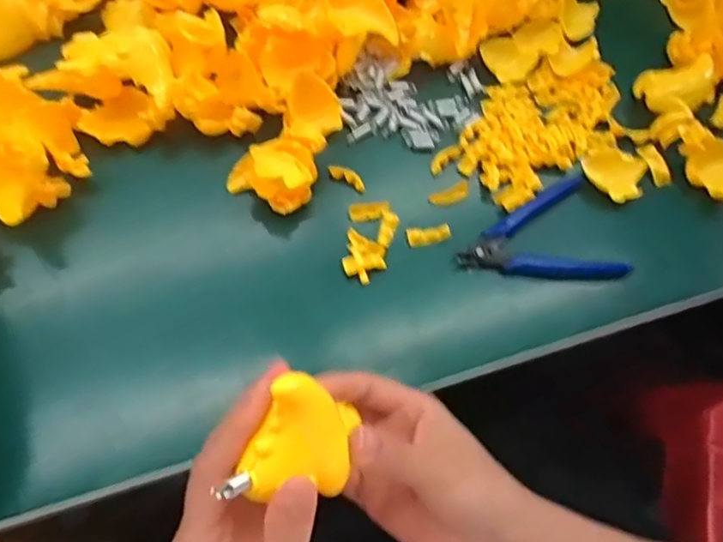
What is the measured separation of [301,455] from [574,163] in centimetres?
32.9

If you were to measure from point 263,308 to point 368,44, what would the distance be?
246 mm

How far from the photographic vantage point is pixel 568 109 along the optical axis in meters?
0.480

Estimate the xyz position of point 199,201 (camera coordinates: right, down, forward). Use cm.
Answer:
(-13.2, -5.6, 47.7)

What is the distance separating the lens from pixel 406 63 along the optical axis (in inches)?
18.56

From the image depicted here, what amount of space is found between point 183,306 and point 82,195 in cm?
12.4

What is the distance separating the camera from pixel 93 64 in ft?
1.344

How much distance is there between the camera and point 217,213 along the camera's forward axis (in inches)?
19.34

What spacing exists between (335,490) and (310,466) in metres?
0.018

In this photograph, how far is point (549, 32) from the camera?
0.506 metres

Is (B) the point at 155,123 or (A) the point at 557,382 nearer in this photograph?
(B) the point at 155,123

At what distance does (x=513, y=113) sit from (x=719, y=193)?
0.533 ft

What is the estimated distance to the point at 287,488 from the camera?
0.234 meters

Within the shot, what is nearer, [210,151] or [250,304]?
[210,151]

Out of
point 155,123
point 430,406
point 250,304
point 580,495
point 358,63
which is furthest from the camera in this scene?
point 580,495

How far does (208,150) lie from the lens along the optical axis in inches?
17.97

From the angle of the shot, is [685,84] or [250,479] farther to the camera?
[685,84]

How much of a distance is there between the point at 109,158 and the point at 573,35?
403 mm

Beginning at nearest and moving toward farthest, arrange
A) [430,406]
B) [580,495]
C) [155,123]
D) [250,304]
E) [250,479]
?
[250,479], [430,406], [155,123], [250,304], [580,495]

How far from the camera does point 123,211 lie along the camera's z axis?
0.452 m

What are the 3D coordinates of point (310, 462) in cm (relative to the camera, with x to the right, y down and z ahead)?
(-2.2, 8.2, 25.0)

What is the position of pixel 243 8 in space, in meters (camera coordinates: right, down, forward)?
(-0.095, -0.210, 0.469)

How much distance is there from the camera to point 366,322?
59.0 centimetres
